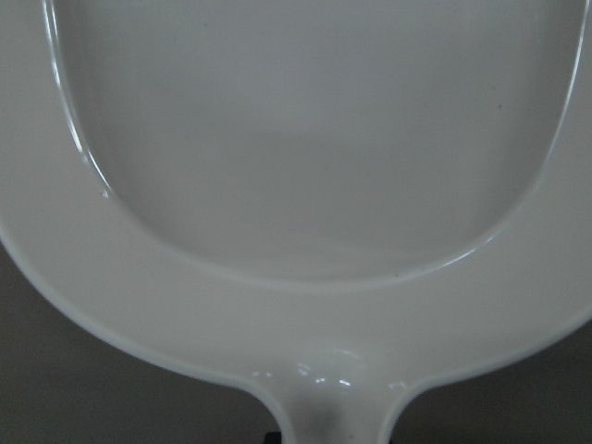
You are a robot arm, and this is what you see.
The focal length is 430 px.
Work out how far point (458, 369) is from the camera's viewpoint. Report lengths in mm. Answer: ~167 millimetres.
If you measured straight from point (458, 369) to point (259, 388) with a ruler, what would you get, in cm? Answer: ~7.7 centimetres.
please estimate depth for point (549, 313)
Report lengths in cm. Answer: ~17.5 centimetres.
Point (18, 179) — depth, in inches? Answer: ~6.7 inches.
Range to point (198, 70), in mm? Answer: ~186 millimetres.
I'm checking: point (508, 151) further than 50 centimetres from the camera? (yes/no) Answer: No.
